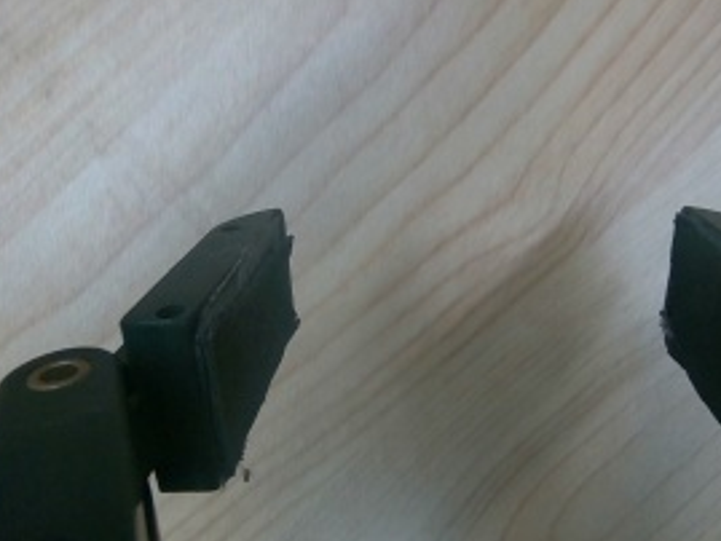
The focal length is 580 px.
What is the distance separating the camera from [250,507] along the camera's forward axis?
134 millimetres

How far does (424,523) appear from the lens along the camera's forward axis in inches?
5.03

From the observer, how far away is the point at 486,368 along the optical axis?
12.5 centimetres

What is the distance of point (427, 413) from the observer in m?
0.127

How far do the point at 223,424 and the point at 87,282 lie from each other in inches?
2.95

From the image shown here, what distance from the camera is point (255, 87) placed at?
0.131m

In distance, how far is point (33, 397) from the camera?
0.072 metres

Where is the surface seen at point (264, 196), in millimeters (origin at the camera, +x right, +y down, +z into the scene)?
(-21, -16, 132)

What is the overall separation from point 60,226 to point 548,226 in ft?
0.353

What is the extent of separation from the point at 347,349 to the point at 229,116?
2.26 inches

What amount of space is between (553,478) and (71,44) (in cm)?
14.3

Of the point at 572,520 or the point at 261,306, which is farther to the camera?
the point at 572,520

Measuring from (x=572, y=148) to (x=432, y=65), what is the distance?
3.5 centimetres

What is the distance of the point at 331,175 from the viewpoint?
0.424ft

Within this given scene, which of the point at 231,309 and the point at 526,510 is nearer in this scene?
the point at 231,309

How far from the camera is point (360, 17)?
0.417ft

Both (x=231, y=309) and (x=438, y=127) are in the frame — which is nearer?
(x=231, y=309)

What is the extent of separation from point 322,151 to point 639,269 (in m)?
0.074

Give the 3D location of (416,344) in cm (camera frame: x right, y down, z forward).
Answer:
(1.3, 1.6, 12.7)

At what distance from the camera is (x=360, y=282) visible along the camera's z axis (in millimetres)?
129

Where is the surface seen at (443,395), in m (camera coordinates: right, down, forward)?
(0.018, 0.027, 0.126)
